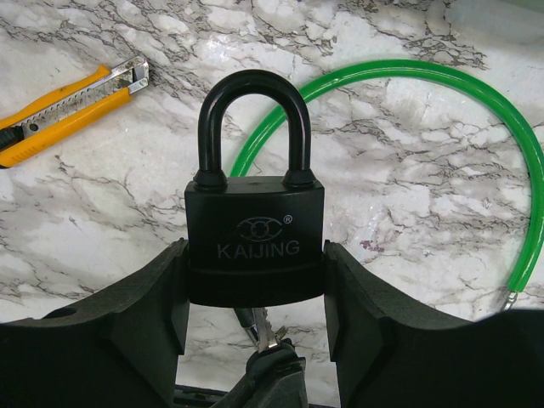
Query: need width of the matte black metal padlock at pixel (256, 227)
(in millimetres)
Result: 52 mm
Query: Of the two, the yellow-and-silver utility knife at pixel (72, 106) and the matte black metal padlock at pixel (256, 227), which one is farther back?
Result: The yellow-and-silver utility knife
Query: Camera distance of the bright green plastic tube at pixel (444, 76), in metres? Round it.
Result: 0.25 m
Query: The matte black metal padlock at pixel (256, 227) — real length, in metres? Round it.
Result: 0.09 m
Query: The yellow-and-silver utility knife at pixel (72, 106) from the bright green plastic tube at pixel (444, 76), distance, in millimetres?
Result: 273 mm
